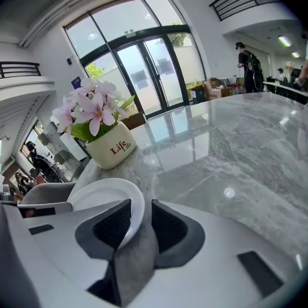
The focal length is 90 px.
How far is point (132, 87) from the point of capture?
2265 mm

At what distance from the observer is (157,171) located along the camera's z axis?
155mm

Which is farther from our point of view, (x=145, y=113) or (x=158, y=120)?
(x=145, y=113)

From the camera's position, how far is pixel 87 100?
107 millimetres

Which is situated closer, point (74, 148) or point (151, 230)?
point (151, 230)

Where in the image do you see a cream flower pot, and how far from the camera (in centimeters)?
[109, 149], 18.1 centimeters

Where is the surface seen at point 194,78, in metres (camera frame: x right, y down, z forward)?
(1.363, -2.406, 2.365)

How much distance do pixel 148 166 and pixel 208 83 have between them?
126.10 inches

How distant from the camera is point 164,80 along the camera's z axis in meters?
2.32

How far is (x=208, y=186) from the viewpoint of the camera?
10.6 centimetres

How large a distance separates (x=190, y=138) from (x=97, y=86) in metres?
0.21

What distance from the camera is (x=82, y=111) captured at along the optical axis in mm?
112

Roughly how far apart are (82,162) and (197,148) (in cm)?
322.0

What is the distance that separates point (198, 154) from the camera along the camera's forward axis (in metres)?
0.15

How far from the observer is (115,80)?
206.1 cm

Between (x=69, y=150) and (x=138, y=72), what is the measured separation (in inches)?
123.49

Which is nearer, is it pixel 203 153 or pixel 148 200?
pixel 148 200

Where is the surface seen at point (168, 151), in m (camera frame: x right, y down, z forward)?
(0.029, -0.006, 0.187)
